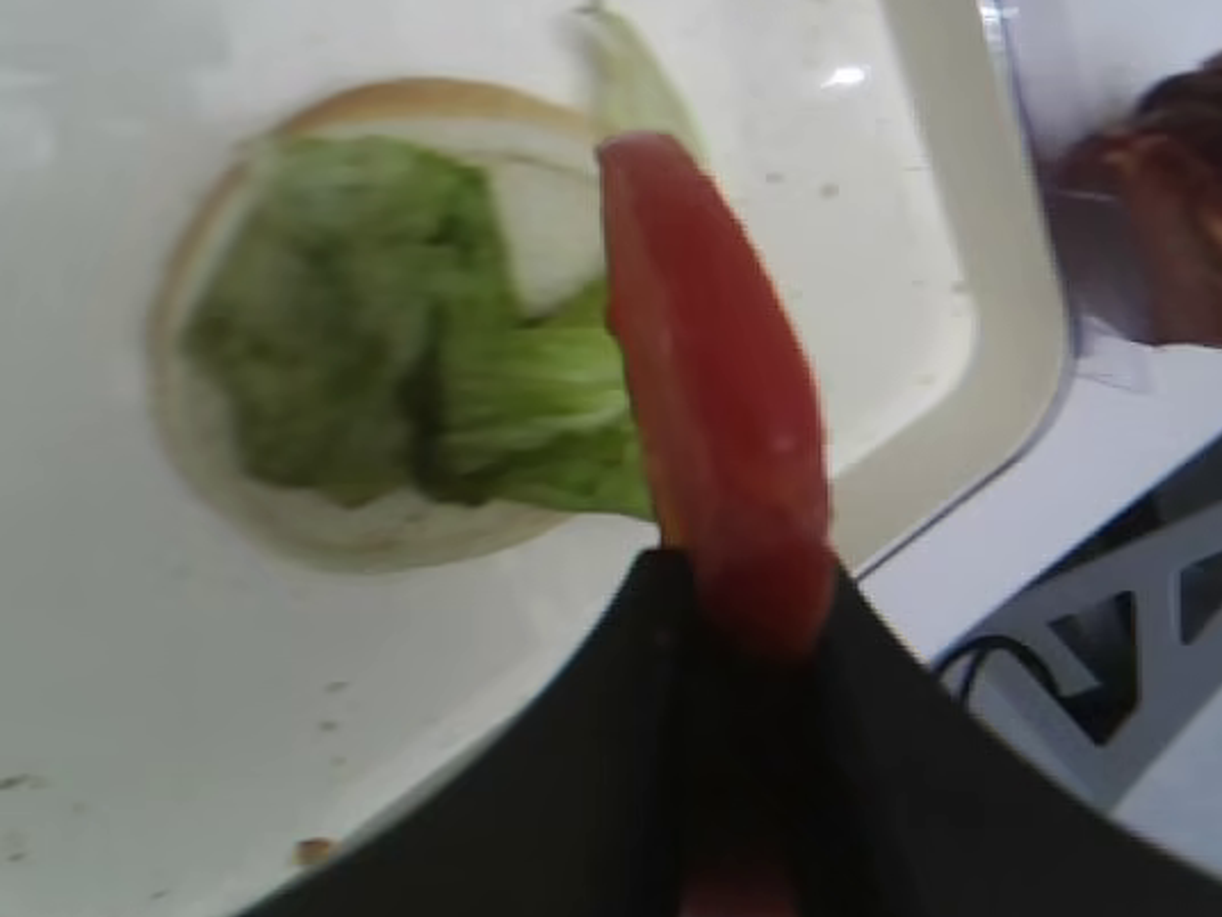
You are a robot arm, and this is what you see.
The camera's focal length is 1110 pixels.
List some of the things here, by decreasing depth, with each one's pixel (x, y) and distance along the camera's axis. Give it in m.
- green lettuce leaf: [600, 471]; 0.206 m
- round bread slice: [536, 156]; 0.198 m
- green lettuce leaf: [518, 391]; 0.194 m
- green lettuce leaf: [315, 318]; 0.173 m

